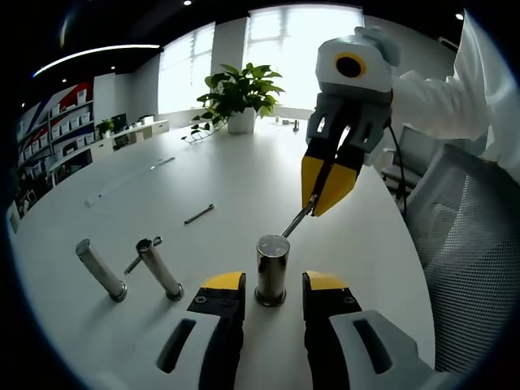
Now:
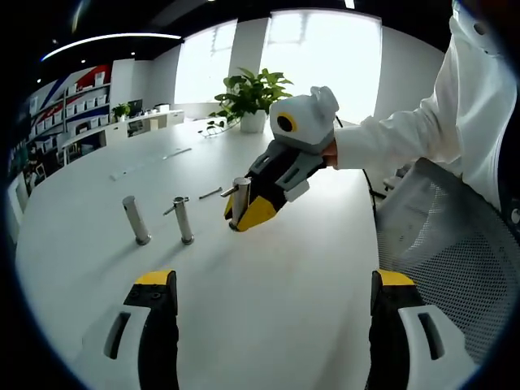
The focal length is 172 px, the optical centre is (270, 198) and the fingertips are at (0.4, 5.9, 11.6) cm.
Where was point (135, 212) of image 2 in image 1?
[95, 262]
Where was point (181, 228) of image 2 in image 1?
[160, 280]
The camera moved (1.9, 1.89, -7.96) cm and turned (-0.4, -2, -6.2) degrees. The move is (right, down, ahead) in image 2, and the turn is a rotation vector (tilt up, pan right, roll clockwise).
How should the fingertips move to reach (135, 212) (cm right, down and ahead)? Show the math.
In image 1: (95, 262)
Lens distortion: too large to triangulate
Depth by eye ≈ 15.9 cm
Right of the camera ≈ -16.2 cm
Down from the camera ≈ 1.7 cm
Offset = (right, down, depth) - fingertips = (-16.2, 1.7, 15.9) - (0.4, 5.9, 11.6) = (-16.6, -4.2, 4.3) cm
Is that point where the fingertips would close? no
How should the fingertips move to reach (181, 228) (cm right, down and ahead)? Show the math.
In image 1: (160, 280)
Lens distortion: too large to triangulate
Depth by eye ≈ 18.6 cm
Right of the camera ≈ -10.8 cm
Down from the camera ≈ 3.6 cm
Offset = (right, down, depth) - fingertips = (-10.8, 3.6, 18.6) - (0.4, 5.9, 11.6) = (-11.2, -2.3, 7.0) cm
Is that point where the fingertips would close? no
